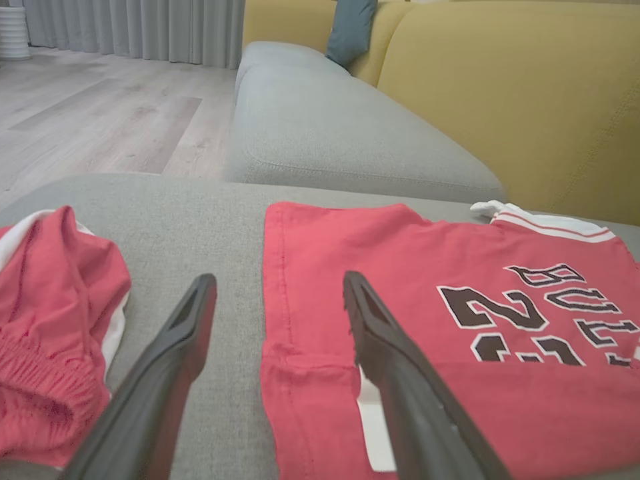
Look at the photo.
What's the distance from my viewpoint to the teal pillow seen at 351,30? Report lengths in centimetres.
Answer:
169.3 centimetres.
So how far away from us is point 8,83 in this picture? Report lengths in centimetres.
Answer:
176.3 centimetres.
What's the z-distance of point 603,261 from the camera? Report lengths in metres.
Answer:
0.365 metres.
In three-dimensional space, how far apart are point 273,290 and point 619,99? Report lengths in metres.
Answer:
0.680 metres.
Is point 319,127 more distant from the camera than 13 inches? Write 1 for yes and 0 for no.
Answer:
1
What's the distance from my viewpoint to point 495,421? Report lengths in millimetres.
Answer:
177 millimetres.
